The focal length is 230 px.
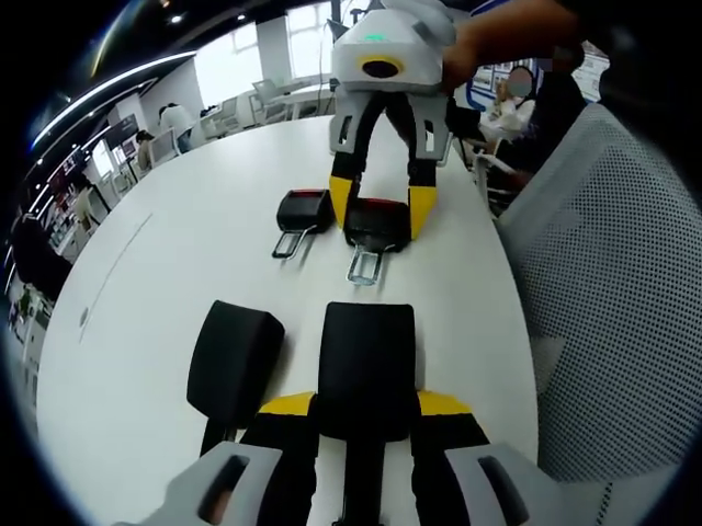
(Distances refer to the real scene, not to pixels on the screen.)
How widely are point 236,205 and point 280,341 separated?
8.29 inches

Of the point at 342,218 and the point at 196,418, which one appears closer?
the point at 196,418

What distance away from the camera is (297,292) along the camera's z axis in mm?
176

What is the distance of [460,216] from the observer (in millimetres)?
219

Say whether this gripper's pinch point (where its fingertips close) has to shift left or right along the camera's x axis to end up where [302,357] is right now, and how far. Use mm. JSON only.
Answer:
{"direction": "left", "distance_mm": 42}

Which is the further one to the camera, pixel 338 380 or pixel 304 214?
pixel 304 214

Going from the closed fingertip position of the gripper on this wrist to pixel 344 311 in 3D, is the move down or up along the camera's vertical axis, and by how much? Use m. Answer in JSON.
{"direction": "up", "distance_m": 0.041}

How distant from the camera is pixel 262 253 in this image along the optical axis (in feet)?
0.67

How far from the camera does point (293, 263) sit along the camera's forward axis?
194mm

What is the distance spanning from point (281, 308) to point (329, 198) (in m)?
0.12

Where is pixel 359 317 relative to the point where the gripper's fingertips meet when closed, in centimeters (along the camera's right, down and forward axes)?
(-0.4, -3.8, 0.1)

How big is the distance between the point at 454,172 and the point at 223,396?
13.58 inches

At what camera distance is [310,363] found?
0.465 feet

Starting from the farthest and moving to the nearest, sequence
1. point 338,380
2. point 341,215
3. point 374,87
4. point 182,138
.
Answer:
point 182,138 > point 341,215 > point 374,87 > point 338,380

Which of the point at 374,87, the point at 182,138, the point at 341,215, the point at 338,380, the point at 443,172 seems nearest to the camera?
the point at 338,380

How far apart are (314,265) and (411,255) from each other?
0.269 ft

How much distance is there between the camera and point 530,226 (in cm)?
18.0

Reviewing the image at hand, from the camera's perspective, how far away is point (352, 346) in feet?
0.36

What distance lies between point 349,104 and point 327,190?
0.09 m

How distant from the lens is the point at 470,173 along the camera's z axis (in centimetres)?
27.6

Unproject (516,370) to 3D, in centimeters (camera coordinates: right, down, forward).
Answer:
(10.8, 6.5, 12.5)

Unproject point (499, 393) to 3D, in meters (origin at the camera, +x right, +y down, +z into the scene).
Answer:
(0.091, 0.076, 0.118)

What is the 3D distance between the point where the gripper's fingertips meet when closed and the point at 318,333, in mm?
54

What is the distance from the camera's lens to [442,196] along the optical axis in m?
0.24

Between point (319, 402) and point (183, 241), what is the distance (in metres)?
0.27

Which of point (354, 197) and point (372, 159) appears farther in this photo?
point (372, 159)

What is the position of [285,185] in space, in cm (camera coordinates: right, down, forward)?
(-9.8, -12.0, 27.7)
